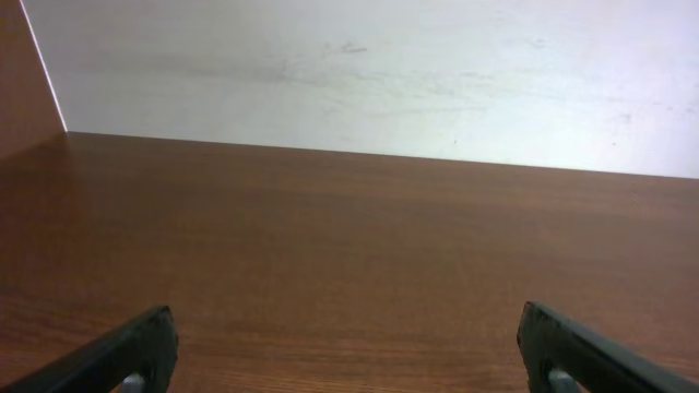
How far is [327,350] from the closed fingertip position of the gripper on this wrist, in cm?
20.4

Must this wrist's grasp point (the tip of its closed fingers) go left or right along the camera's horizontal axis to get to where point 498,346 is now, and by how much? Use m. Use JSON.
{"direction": "right", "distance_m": 0.122}

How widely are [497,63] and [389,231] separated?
31.1cm

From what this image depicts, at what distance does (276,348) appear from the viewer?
0.914ft

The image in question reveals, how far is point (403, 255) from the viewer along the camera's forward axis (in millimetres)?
384

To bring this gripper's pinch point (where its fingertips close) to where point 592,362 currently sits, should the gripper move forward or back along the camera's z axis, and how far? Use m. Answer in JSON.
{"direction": "back", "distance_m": 0.028}

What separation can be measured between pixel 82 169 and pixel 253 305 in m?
0.392

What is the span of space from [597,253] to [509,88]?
0.883 feet

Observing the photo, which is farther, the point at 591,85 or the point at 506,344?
the point at 591,85

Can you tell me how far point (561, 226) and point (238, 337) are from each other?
406 millimetres

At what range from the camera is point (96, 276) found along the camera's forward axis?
0.333 m

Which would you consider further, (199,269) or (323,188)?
(323,188)

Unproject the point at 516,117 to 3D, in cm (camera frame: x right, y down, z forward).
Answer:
(26.0, -12.7, 55.8)

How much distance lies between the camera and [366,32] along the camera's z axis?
51.9 centimetres

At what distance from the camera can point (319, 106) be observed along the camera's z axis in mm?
581

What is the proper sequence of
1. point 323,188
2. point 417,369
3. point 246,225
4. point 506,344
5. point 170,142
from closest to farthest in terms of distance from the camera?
point 417,369 → point 506,344 → point 246,225 → point 323,188 → point 170,142

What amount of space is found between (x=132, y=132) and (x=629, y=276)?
768 mm

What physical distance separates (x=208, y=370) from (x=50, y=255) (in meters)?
0.231

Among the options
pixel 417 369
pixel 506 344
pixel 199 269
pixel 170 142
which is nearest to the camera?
pixel 417 369

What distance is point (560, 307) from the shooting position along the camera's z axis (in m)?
0.332

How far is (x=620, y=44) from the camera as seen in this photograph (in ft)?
1.618

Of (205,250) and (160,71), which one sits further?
(160,71)

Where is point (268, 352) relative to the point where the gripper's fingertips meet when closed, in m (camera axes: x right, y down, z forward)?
(-0.064, 0.087, 0.180)

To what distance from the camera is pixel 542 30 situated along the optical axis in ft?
1.623

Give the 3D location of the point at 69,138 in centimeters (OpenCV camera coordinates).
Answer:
(-49.0, -10.3, 60.9)

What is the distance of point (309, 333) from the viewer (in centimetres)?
29.2

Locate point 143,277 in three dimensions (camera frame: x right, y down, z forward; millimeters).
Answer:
(-199, 77, 336)
